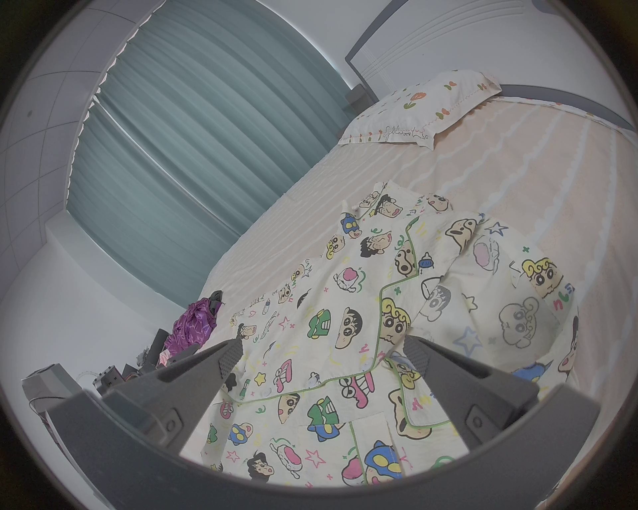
Who's farther from the camera here, the point at (394,126) or the point at (328,96)?
Answer:
point at (328,96)
Judge whether the point at (217,175) lies more than 0.8 m away from the camera. Write 1 for yes and 0 for no.
Answer:
1
how far is the point at (394,126) from the point at (191,279) in real life
In metres, please. Number only.
Answer:
2.371
Which sits closer to the camera, the point at (191,279) or the point at (297,99), in this frame?
Answer:
point at (297,99)
In this image, which is closer: the point at (433,157) or the point at (420,199)?
Answer:
point at (420,199)
How far from the point at (217,175) is the point at (420,199)? In metres, please. Number only.
Answer:
1.607
